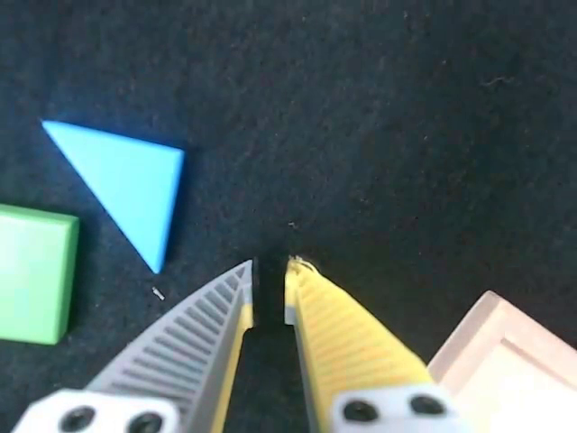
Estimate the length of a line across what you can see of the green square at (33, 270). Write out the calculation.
True size ≈ 3.6 cm
Opposite edges: (25, 342), (40, 210)
Apparent size = √((40 - 25)² + (342 - 210)²) = 133 px
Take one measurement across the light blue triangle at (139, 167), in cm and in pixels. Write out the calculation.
True size ≈ 2.3 cm
Opposite edges: (97, 199), (167, 146)
Apparent size = √((167 - 97)² + (199 - 146)²) = 88 px
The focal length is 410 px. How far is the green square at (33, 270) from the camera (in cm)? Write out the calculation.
Depth = focal length × true size / apparent size = 410 × 3.6 / 133 = 11.1 cm
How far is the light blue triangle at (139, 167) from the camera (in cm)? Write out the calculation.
Depth = focal length × true size / apparent size = 410 × 2.3 / 88 = 10.7 cm
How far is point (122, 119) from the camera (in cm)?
11.1
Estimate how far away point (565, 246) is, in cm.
13.6
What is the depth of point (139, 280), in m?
0.121
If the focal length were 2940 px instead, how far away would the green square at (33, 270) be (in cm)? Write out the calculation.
Depth = focal length × true size / apparent size = 2940 × 3.6 / 133 = 79.6 cm
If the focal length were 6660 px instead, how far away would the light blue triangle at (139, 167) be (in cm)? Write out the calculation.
Depth = focal length × true size / apparent size = 6660 × 2.3 / 88 = 174.1 cm
